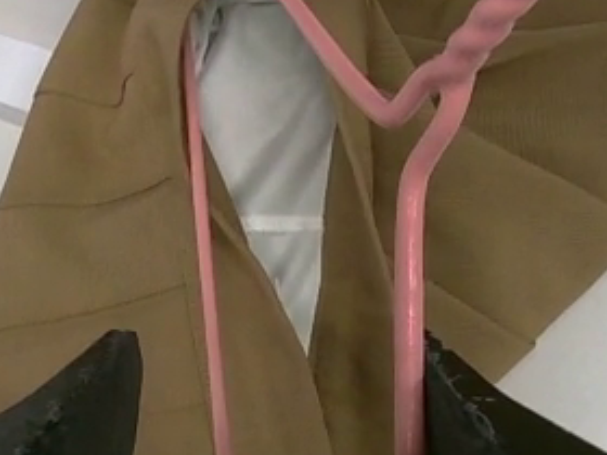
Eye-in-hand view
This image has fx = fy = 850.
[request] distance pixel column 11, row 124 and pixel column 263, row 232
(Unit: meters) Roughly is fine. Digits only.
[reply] 0.15
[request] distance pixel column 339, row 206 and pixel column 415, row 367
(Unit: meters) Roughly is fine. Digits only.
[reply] 0.15
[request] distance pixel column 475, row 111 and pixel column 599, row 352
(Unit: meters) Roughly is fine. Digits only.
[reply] 0.09
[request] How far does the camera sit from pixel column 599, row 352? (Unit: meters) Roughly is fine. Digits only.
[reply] 0.28
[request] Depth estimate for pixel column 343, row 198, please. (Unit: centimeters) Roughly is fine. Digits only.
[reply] 29
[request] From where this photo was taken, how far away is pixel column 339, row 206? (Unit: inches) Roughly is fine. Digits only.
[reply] 11
